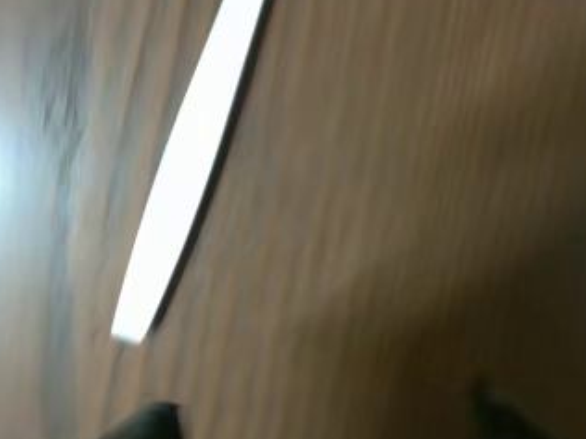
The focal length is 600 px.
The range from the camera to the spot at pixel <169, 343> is fifteen centimetres.
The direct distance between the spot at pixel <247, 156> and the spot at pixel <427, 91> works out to five centimetres.
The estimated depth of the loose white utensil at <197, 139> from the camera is fifteen centimetres.
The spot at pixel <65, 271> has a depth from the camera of fifteen centimetres.
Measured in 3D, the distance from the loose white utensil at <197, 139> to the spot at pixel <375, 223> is five centimetres.
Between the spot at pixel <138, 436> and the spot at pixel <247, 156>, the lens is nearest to the spot at pixel <138, 436>.
